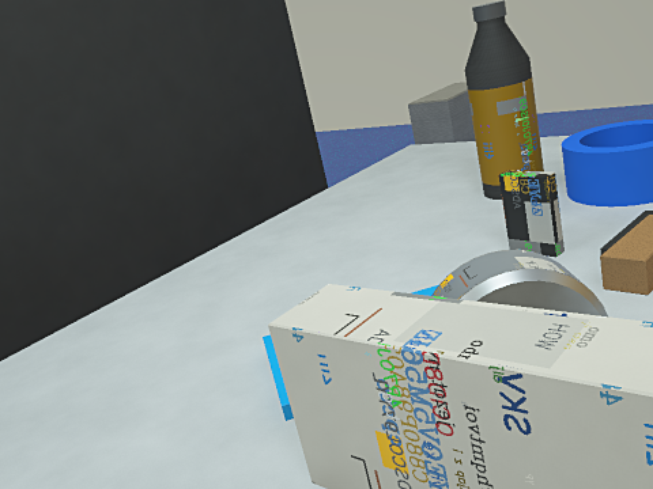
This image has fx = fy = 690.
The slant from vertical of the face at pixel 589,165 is 0 deg.
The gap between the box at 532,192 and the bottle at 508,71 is 12.5 cm.
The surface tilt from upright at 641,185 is 0 deg.
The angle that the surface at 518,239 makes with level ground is 90 deg.
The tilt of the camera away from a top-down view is 72 deg.
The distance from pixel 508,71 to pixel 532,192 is 16.7 cm.
